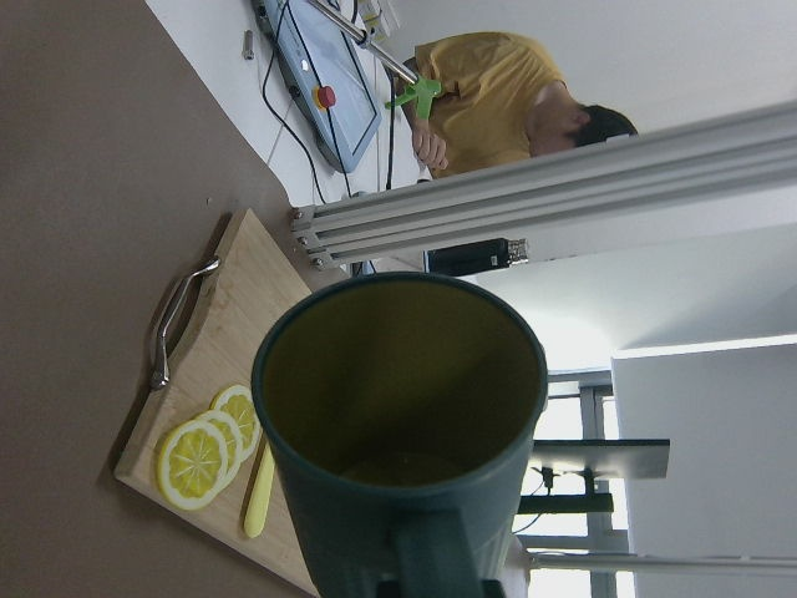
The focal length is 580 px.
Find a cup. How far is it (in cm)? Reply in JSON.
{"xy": [400, 385], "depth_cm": 20.2}
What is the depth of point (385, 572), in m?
0.135
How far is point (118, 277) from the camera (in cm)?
38.0
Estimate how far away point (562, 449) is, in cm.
104.5
